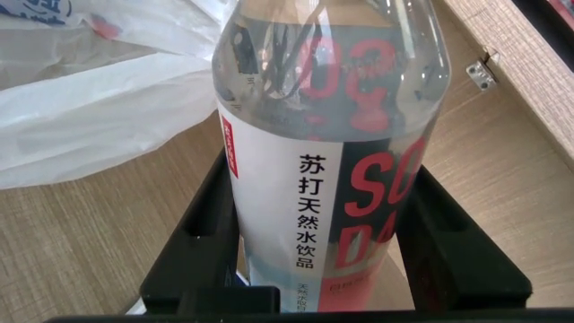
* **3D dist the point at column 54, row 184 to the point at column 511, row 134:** 38.5 cm
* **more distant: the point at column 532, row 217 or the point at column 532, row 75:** the point at column 532, row 217
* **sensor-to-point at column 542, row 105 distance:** 18.8 cm
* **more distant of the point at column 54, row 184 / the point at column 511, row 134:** the point at column 511, row 134
